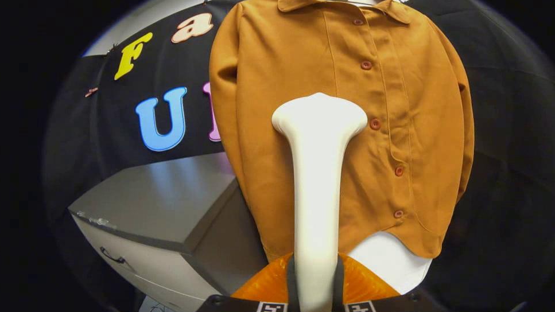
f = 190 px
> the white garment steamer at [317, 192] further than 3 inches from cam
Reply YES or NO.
YES
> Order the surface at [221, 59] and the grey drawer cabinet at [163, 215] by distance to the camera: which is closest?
the grey drawer cabinet at [163, 215]
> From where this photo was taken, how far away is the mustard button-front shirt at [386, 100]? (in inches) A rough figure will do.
8 inches
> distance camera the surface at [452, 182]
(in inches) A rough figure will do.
8 inches
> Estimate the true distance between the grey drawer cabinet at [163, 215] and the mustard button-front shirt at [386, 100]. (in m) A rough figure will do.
0.32 metres
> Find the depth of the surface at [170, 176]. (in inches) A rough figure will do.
13 inches
